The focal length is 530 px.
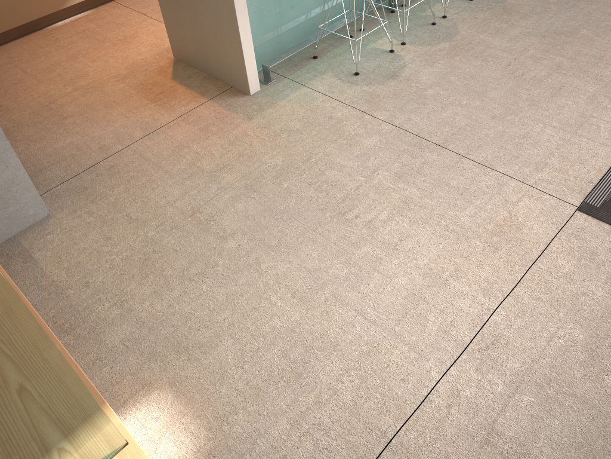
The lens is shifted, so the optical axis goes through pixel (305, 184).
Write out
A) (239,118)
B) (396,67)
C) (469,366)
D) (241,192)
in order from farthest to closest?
(396,67) → (239,118) → (241,192) → (469,366)

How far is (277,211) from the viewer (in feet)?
7.87

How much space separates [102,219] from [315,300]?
111 cm

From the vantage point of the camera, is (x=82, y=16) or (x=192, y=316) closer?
(x=192, y=316)

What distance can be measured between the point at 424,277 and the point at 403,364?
1.28 ft

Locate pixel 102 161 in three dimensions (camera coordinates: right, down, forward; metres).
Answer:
(-1.07, -0.12, 2.79)

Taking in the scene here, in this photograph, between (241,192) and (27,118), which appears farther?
(27,118)

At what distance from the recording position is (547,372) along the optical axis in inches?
68.3

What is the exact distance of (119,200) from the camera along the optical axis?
8.35 ft

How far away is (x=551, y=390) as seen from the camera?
1689 mm

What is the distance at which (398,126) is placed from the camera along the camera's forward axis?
2801 millimetres

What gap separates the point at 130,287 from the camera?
2.14 meters

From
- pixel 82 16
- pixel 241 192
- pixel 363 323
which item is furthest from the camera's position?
pixel 82 16

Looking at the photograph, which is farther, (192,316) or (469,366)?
(192,316)

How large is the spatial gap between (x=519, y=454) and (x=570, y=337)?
470 millimetres

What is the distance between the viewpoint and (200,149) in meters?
2.80

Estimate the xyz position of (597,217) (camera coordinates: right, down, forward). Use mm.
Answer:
(1224, 137, 2209)

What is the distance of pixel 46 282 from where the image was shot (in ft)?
7.21

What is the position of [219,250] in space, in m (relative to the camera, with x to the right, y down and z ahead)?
(-0.37, 0.28, 2.25)

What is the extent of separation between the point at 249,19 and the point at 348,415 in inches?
89.6

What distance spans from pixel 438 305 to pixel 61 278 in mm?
1537

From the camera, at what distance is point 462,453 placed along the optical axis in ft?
5.15

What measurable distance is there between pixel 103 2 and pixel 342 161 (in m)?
2.95
